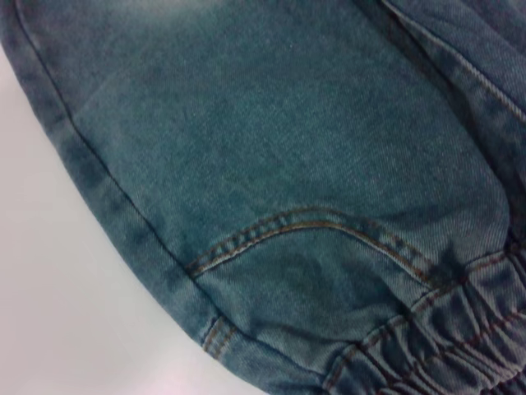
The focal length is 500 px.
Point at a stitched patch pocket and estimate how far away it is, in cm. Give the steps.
Location: (309, 279)
Edges: (240, 329), (380, 225)
Size in pixels = √((380 − 240)² + (329 − 225)²) = 174 px
True size ≈ 8.3 cm
Distance from the camera = focal length × true size ÷ size in pixels = 500 × 8.3 ÷ 174 = 23.9 cm
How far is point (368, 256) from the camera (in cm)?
23.4
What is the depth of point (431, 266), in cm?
22.5
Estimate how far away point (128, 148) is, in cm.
27.0
